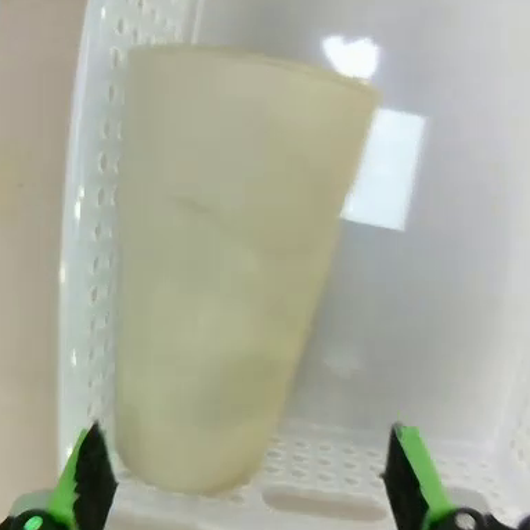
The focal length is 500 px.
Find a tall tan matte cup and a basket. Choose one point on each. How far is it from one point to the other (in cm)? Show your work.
Tall tan matte cup: at (240, 159), depth ≈ 12.9 cm
Basket: at (496, 299), depth ≈ 22.5 cm
Difference in the image plane ≈ 13.1 cm
Depth difference = 22.5 − 12.9 = 9.6 cm
Distance = √(difference in the image plane² + depth difference²) = √(13.1² + 9.6²) = 16.2 cm
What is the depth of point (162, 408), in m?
0.166
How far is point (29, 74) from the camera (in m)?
0.238
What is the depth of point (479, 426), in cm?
23.3
